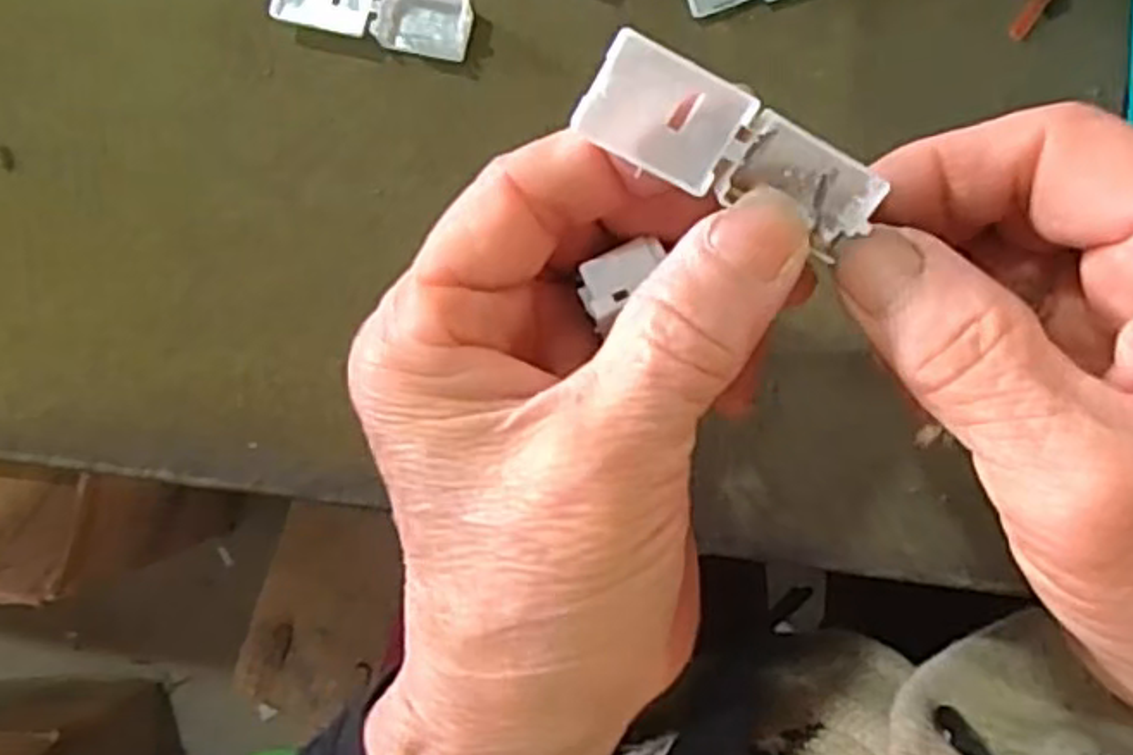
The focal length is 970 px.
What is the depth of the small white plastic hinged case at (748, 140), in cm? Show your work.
Edges: (593, 78), (869, 229)
Physical span ≈ 5.5 cm
Apparent span = √((869 − 593)² + (229 − 78)²) = 315 px
Depth = focal length × physical span / apparent span = 970 × 5.5 / 315 = 16.9 cm
